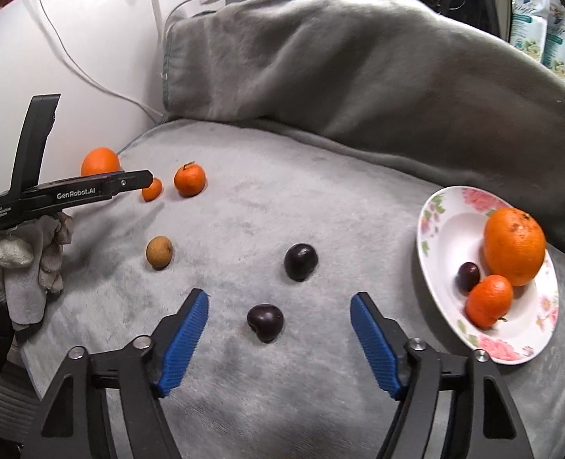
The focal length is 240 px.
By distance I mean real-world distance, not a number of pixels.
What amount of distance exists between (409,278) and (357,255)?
4.9 centimetres

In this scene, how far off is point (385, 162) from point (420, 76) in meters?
0.120

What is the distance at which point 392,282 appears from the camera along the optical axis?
0.570 ft

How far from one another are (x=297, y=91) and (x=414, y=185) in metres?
0.180

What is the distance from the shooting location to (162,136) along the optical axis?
1.193 ft

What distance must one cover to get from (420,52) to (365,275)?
0.720ft

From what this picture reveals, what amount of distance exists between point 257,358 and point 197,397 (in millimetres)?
50

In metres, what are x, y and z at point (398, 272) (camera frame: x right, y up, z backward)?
(0.093, -0.034, -0.179)

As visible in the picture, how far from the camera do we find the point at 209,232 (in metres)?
0.220

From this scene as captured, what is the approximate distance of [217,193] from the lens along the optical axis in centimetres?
25.5

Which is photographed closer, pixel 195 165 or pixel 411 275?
pixel 411 275

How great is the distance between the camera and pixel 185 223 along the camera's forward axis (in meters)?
0.230

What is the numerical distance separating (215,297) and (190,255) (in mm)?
51

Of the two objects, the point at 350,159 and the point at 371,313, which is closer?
the point at 371,313

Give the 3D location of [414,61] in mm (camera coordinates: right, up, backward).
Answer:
(131, 166, -172)

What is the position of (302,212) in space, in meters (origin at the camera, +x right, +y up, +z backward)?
(0.019, 0.016, -0.228)

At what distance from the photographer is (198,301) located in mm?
100

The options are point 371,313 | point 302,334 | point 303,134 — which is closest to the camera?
point 371,313

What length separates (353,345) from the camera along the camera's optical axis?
0.476ft

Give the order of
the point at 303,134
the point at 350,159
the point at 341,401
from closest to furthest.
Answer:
the point at 341,401, the point at 350,159, the point at 303,134

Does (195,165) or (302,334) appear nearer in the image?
(302,334)

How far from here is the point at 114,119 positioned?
322mm

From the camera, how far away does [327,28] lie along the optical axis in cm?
19.2
